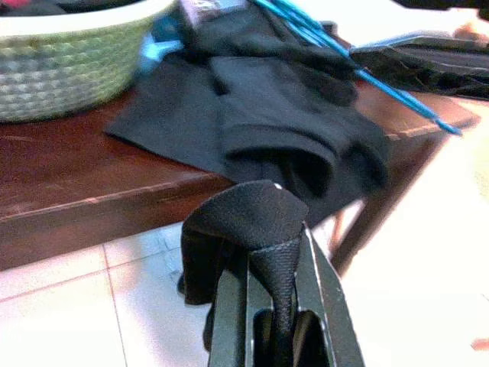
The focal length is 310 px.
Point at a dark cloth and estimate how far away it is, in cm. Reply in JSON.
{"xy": [245, 106], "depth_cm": 26.3}
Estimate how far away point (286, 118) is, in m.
0.254
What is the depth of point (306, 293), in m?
0.070
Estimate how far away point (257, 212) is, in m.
0.078
